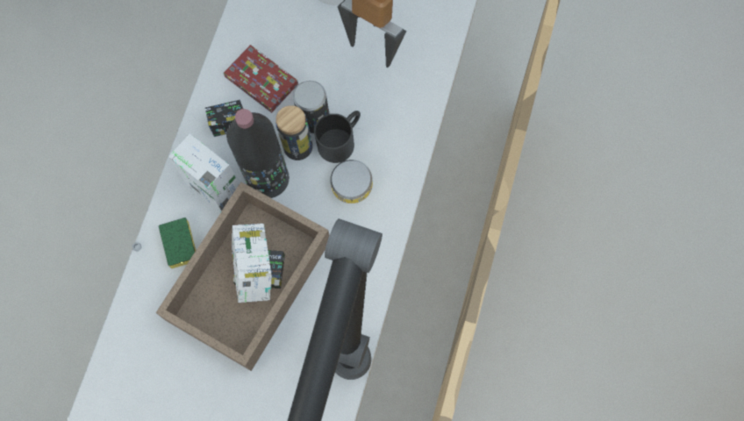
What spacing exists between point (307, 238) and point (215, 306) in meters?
0.225

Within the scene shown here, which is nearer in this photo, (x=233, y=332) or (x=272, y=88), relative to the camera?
(x=233, y=332)

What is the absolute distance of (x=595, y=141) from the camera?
270.2cm

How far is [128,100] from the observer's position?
278.4 cm

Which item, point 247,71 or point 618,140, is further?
point 618,140

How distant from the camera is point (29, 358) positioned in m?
2.547

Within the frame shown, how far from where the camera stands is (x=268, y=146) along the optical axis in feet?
5.383

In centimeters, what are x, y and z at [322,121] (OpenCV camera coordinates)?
(-10.0, -17.9, 184.1)

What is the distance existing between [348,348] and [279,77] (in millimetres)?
648

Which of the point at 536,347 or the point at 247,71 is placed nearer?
the point at 247,71

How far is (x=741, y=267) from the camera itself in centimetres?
257.2

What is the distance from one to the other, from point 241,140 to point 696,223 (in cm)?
153.8

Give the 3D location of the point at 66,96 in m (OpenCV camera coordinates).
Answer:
(-0.934, -0.347, 2.794)

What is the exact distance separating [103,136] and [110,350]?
1.134 m

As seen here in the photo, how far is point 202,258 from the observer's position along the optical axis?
1.764 meters

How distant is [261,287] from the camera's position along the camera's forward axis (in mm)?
1698

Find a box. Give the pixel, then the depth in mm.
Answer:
[222,116], 1856 mm

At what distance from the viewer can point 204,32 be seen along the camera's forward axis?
2.850 metres
